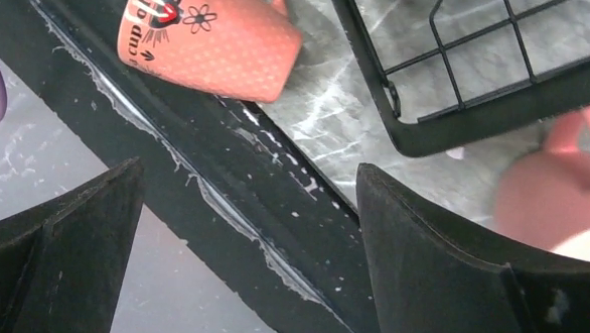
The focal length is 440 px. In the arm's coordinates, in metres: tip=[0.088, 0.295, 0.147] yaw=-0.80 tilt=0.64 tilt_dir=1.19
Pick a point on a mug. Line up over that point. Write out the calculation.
Mug: at (210, 38)
Spot straight below the gripper: (319, 83)
Gap right in the picture: about -0.047 m
Gap up in the picture: about 0.033 m
Picture right, in the arm's axes = (cos(yaw), sin(yaw)) = (cos(-0.80), sin(-0.80)) = (0.697, -0.717)
Picture up, in the arm's axes = (-sin(yaw), cos(yaw)) = (0.717, 0.697)
Move = gap right * picture right + gap up * picture up = -0.047 * (0.697, -0.717) + 0.033 * (0.717, 0.697) = (-0.009, 0.057) m
New position = tip + move = (0.088, 0.295) + (-0.009, 0.057) = (0.079, 0.352) m
Distance to move = sqrt((-0.009)^2 + 0.057^2) = 0.058 m
Lined up already (within 0.02 m)? 0.058 >= 0.02, so no
